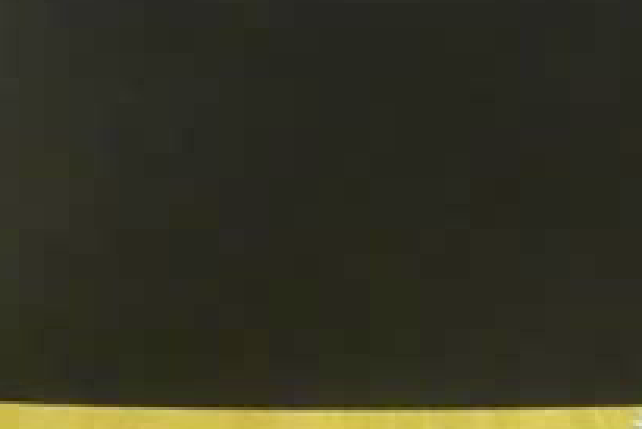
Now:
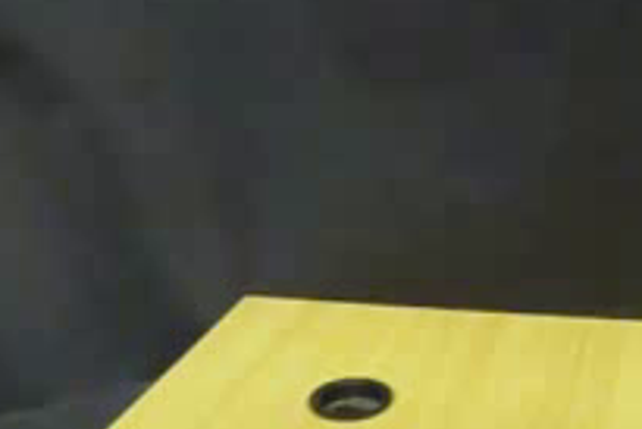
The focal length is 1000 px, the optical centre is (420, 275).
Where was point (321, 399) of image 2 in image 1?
out of view
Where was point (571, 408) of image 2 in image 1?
out of view
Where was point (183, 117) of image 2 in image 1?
out of view
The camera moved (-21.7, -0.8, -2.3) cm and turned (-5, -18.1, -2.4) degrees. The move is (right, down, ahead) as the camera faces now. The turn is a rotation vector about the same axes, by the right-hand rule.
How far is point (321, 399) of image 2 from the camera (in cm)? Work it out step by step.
Match in image 1: out of view, so can't triangulate
Depth ~ 63.0 cm
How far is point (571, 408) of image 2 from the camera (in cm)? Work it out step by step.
Match in image 1: out of view, so can't triangulate
Depth ~ 60.0 cm
